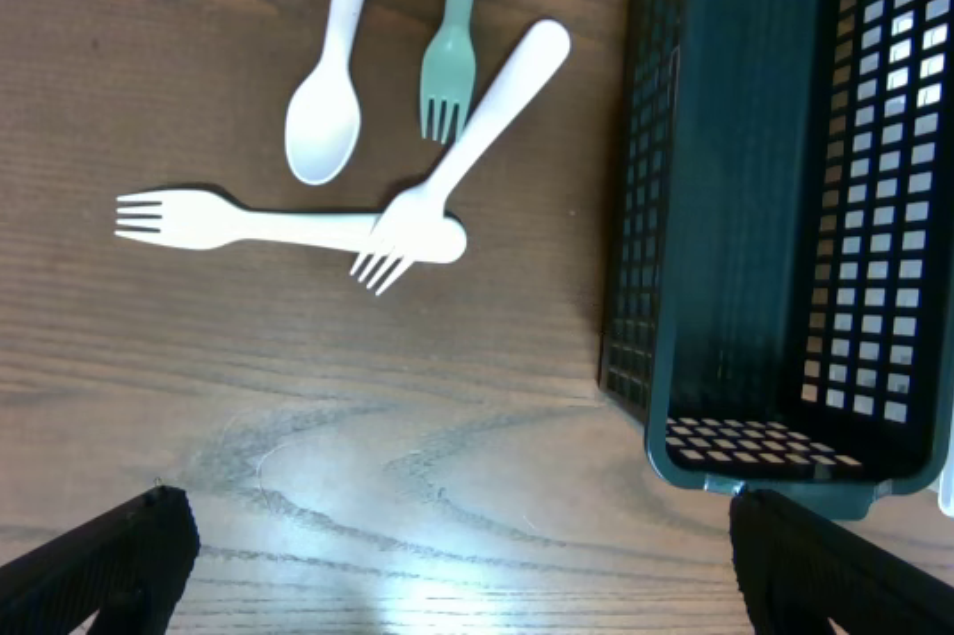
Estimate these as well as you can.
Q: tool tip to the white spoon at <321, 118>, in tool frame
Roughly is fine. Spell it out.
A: left two inches, then up one inch, then forward eight inches
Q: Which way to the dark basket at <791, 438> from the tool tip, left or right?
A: right
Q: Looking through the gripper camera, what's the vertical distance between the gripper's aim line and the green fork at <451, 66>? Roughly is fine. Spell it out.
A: up two inches
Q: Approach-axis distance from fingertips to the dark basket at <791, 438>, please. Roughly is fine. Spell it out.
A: six inches
